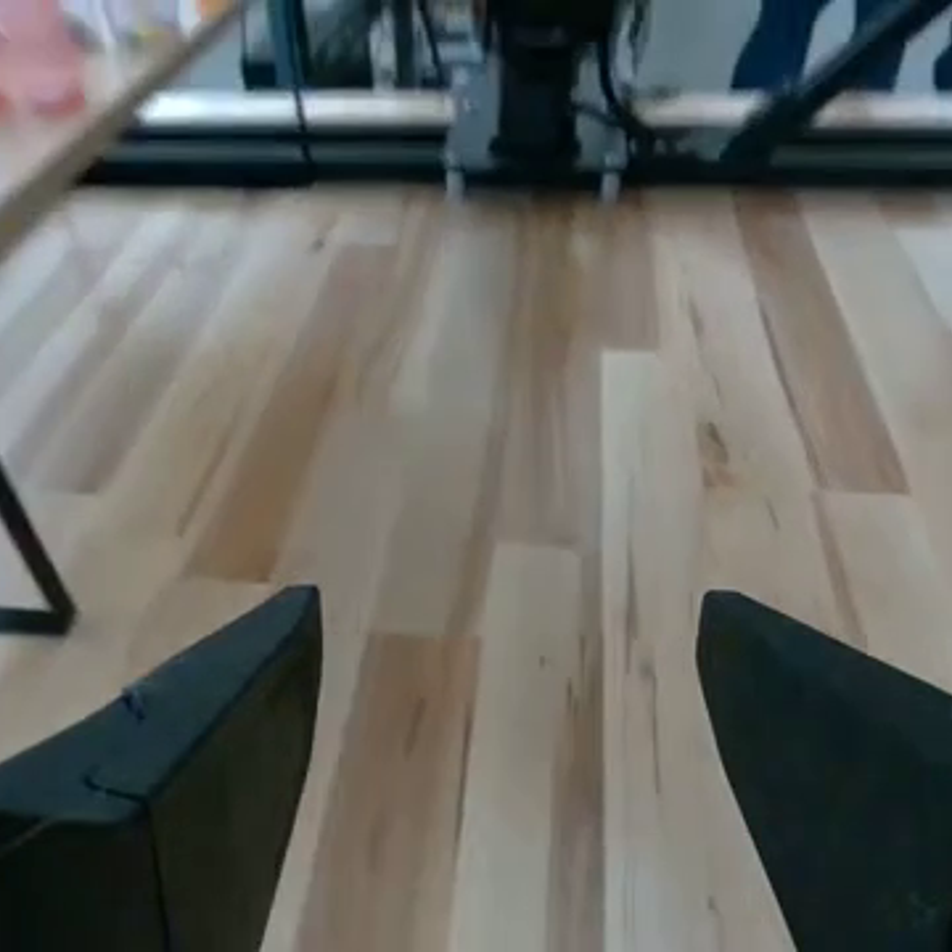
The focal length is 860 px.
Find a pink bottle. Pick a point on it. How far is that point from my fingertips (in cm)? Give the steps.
Where the fingertips would meet: at (529, 633), depth ≈ 11.0 cm
Pink bottle: at (40, 51), depth ≈ 34.2 cm
Forward = object depth − fingertip depth = 34.2 − 11.0 = 23.2 cm
Right of the fingertips ≈ -17.5 cm
Down from the fingertips ≈ -19.3 cm
Total distance = √(forward² + right² + down²) = √(23.2² + (-17.5)² + (-19.3)²) = 34.9 cm
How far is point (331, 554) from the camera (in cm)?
35.1
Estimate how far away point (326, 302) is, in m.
0.497
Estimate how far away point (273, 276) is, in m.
0.524
